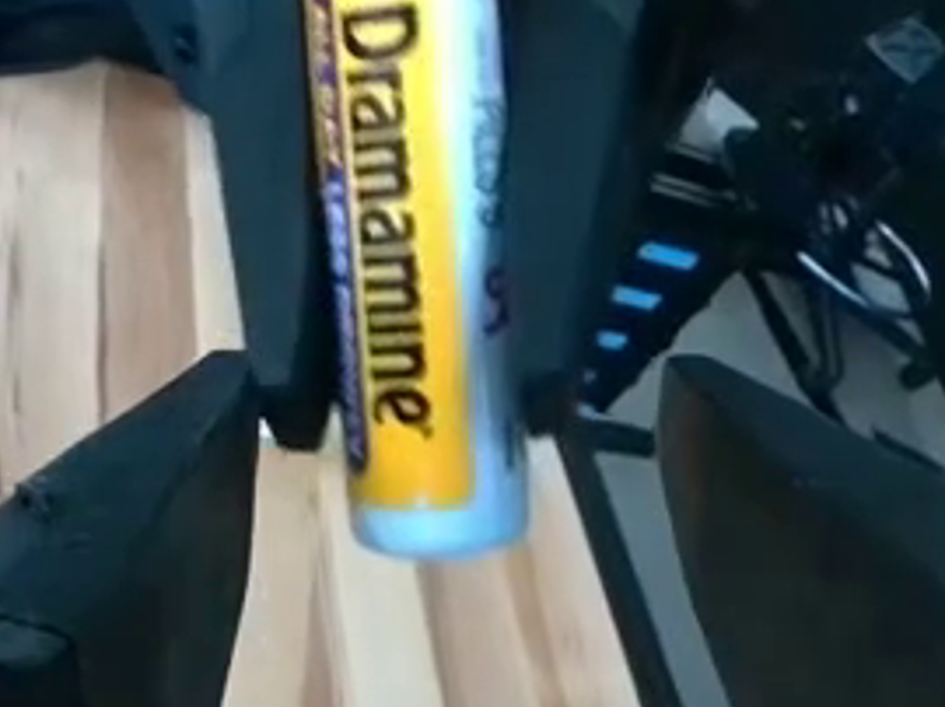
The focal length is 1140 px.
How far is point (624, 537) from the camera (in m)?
0.523
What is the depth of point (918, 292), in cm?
252.2
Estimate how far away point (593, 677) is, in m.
0.456
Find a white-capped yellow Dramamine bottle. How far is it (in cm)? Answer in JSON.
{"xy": [397, 148], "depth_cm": 10.7}
